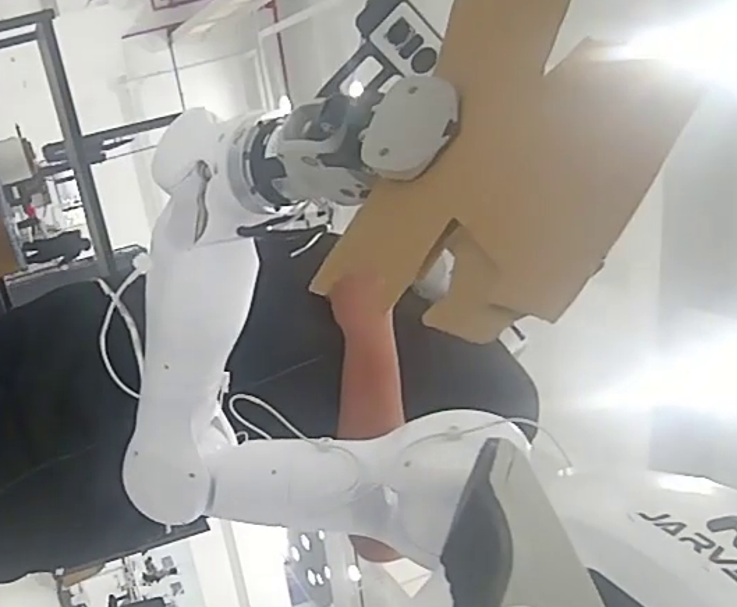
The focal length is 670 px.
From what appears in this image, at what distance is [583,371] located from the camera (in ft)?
19.372

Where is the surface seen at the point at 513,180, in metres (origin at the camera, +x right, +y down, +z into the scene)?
(0.066, -0.057, 0.364)

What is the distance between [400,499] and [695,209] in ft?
16.335

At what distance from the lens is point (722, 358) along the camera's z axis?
5159mm

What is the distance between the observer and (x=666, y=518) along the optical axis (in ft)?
1.313

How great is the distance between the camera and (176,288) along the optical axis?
583mm

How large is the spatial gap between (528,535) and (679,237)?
550.2 centimetres

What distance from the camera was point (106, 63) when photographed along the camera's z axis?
22.957 ft

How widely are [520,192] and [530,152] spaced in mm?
20

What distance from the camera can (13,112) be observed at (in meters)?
5.567

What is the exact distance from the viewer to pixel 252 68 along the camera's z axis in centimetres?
799.3

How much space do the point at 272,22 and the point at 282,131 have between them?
27.106 ft

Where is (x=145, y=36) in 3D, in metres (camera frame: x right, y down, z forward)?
(-2.326, -2.876, 7.235)

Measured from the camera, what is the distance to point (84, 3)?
684.0 centimetres

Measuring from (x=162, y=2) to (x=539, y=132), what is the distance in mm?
8004

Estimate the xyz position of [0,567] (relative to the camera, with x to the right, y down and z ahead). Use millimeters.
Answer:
(-447, 326, 720)

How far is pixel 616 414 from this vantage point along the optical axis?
578.7 cm
